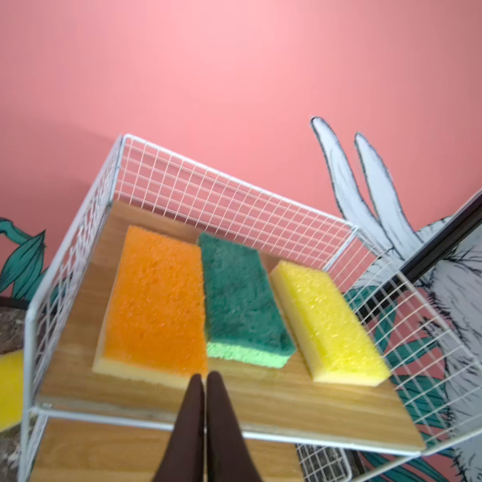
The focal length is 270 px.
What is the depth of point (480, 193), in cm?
57.4
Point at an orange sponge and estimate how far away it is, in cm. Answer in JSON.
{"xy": [150, 338], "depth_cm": 16.5}
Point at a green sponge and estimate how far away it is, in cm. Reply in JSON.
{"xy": [247, 335], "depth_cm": 19.7}
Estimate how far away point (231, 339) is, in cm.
19.0
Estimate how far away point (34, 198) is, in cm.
49.2
